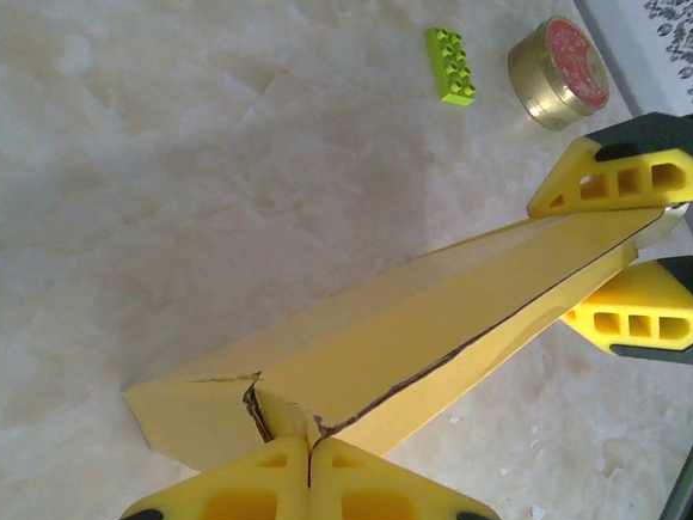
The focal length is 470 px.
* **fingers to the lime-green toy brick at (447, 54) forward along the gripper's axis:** 36 centimeters
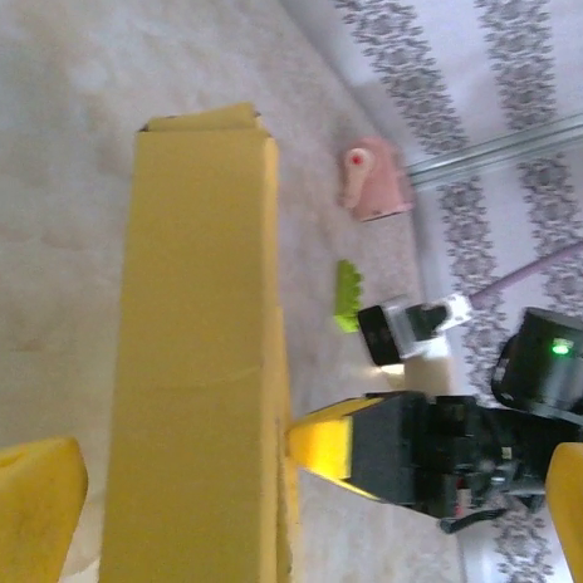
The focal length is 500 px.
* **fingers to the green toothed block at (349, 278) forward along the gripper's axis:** 35 centimeters
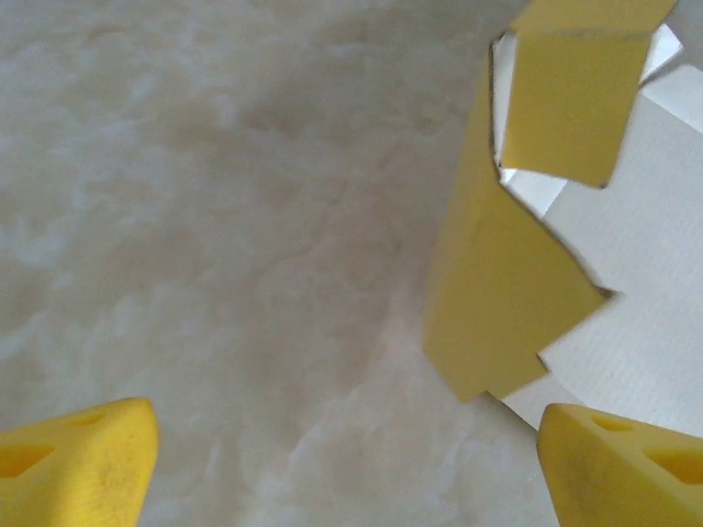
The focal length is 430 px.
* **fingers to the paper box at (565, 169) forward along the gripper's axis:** 3 centimeters
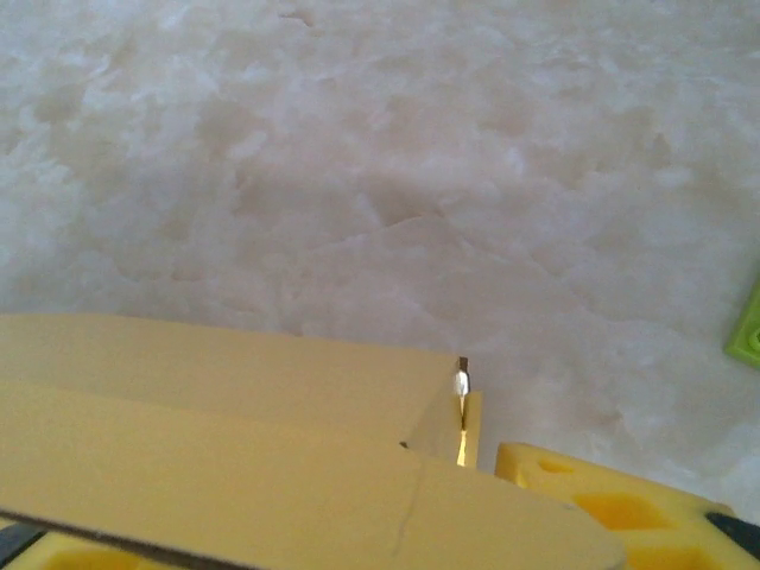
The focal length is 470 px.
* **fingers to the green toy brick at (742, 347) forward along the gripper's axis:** 10 centimeters
